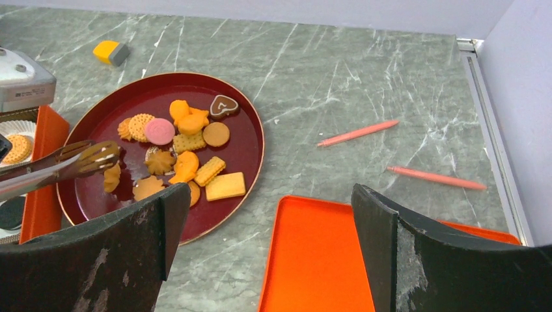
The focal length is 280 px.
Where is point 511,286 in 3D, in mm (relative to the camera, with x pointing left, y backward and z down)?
(-42, -50, 24)

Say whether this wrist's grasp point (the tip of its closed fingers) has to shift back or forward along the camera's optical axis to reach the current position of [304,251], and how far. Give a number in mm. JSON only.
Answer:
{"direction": "forward", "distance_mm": 221}

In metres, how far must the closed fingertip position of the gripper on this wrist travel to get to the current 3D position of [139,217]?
0.067

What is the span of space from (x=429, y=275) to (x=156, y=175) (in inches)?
16.22

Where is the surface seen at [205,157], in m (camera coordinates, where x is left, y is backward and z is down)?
(0.116, -0.433, 0.004)

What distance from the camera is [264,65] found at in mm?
530

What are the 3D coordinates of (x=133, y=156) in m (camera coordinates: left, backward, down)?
(0.230, -0.436, 0.003)

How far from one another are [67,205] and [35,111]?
17.0cm

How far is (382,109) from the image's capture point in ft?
1.579

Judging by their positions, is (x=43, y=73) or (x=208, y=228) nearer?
(x=43, y=73)

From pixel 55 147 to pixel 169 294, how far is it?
0.279 m

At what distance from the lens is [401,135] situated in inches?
17.99

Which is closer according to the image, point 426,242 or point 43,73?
point 426,242

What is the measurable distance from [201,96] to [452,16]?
50.5 centimetres

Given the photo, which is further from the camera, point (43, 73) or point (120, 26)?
point (120, 26)

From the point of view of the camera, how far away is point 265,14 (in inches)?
23.01

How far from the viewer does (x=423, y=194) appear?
409mm

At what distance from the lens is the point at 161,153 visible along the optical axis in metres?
0.427

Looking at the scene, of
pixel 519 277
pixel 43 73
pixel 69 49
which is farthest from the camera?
pixel 69 49

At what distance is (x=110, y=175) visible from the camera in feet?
1.314

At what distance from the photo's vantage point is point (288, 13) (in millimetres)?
579

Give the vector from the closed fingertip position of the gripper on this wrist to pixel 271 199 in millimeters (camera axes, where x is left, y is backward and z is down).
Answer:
(9, -257, 46)

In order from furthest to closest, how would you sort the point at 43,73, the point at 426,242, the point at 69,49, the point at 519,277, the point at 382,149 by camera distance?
the point at 69,49
the point at 382,149
the point at 43,73
the point at 426,242
the point at 519,277

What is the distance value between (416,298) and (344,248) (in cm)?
30.8

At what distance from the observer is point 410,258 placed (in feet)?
0.271

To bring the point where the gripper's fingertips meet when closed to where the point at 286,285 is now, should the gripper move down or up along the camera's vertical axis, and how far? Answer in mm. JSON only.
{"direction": "down", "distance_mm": 144}

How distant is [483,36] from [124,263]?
723 millimetres
